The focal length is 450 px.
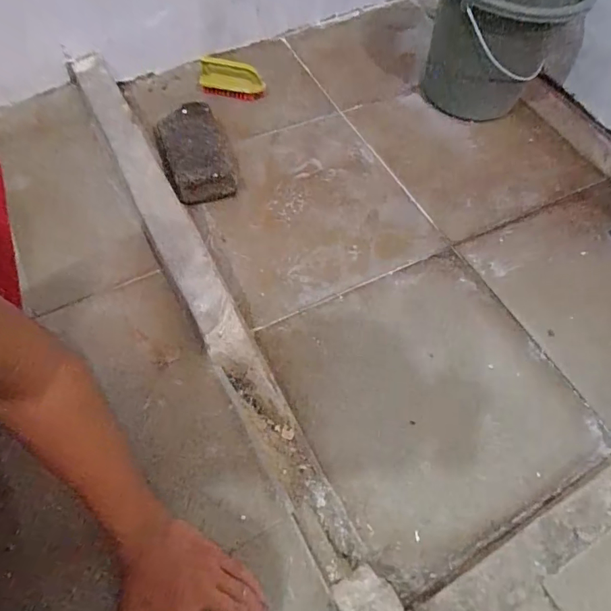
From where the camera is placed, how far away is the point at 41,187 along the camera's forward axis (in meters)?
0.780

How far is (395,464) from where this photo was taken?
598mm

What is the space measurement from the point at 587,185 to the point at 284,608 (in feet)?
2.908

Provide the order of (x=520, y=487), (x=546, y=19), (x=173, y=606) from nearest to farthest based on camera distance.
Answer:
(x=173, y=606) < (x=520, y=487) < (x=546, y=19)

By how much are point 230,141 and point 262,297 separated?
38.1cm

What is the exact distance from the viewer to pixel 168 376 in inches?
23.65

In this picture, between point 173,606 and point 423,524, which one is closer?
point 173,606

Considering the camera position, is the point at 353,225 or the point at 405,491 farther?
the point at 353,225

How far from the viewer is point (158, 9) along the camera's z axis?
0.877 metres

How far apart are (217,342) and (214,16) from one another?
0.735 m

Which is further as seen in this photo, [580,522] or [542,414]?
[542,414]

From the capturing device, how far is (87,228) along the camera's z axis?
0.724 meters

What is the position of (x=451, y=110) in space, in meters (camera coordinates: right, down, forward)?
(0.307, -0.409, 0.945)

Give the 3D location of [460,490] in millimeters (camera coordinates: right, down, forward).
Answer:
(201, 240, 582)

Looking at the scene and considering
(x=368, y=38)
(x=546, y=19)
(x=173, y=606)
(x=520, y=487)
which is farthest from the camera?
(x=368, y=38)

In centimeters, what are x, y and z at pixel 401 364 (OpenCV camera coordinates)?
(14.4, 8.9, 67.6)

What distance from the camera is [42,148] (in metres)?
0.811

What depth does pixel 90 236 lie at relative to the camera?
0.716 m

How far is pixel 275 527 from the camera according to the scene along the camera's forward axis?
511 millimetres

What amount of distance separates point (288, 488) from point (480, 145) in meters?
0.750

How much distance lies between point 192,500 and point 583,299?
26.48 inches

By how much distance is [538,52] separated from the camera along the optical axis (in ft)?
2.750

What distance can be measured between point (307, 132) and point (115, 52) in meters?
0.430
